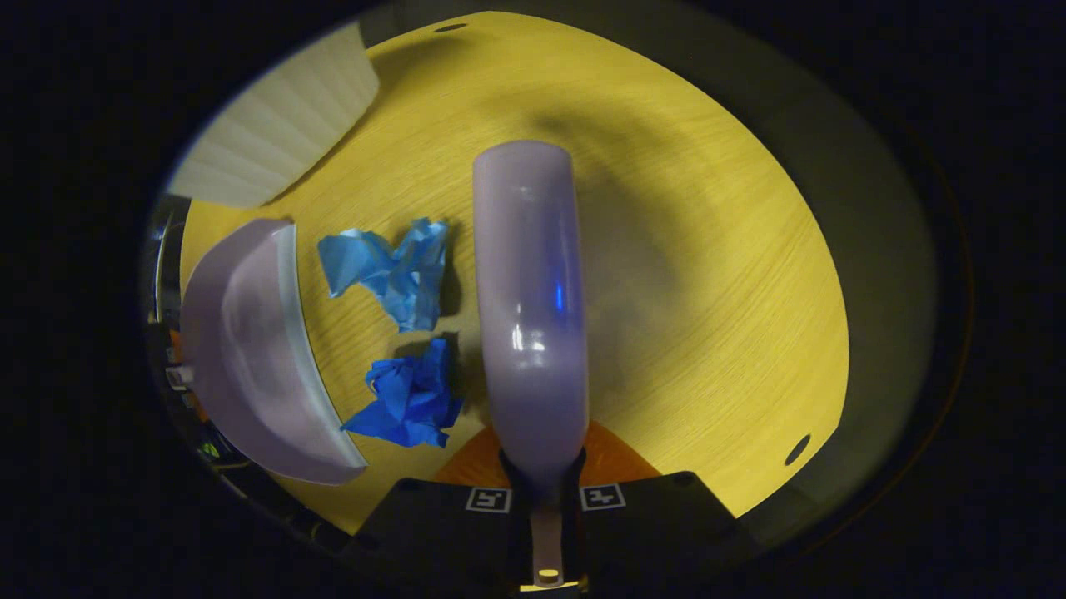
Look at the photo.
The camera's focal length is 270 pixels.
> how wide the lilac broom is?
3.7 cm
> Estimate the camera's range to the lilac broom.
8.6 cm
